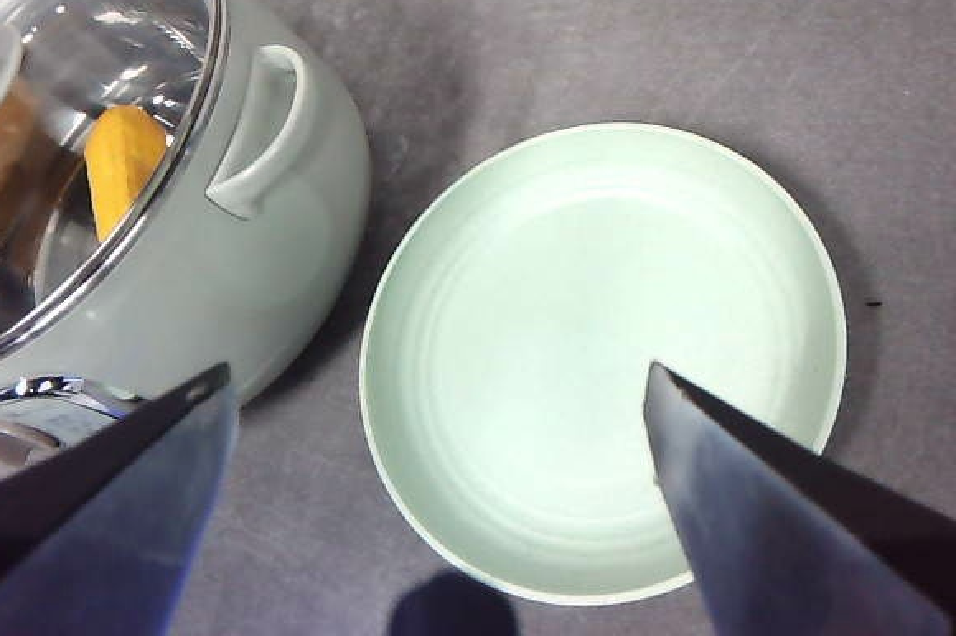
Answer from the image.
Would a line sliding down from the top of the photo reach the corn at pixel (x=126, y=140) before the lid?
no

Pushed sideways the short way to the frame's border, which border does the lid hit, left or right?
left

In the camera's view, which direction should the gripper travel to reach the corn, left or right?
left

